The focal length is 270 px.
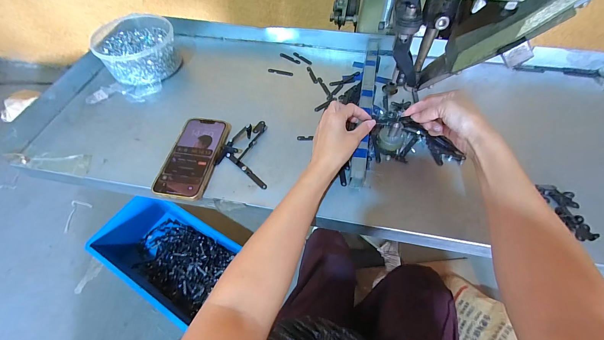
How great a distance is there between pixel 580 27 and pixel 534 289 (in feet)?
4.430

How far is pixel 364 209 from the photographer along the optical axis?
1.220 feet

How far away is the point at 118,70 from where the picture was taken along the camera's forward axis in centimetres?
50.4

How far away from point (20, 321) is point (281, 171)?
1371mm

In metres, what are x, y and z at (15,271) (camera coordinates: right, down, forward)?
(-1.213, 0.431, 1.129)

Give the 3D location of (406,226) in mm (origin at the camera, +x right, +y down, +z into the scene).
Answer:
(139, 75, 355)

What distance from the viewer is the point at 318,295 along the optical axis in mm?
531

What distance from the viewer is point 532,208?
25.9cm

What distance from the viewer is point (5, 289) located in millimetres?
1096

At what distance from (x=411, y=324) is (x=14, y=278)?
1.557 metres

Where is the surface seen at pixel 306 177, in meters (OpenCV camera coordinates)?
(0.005, 0.009, 0.352)

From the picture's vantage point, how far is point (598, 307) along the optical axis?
21.1cm

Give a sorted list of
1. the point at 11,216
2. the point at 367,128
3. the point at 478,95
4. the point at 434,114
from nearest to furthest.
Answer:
the point at 434,114
the point at 367,128
the point at 478,95
the point at 11,216

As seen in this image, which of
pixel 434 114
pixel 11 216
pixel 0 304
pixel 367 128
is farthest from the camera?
pixel 11 216

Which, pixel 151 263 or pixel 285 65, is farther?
pixel 151 263

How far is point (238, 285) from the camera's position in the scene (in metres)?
0.273

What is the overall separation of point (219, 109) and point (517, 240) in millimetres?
460

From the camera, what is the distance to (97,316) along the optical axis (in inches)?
39.81

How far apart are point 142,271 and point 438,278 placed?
1.107m

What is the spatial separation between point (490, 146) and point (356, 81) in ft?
0.930

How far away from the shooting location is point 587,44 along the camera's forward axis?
108.0 centimetres

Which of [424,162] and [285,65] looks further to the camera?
[285,65]

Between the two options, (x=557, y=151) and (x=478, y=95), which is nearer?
(x=557, y=151)
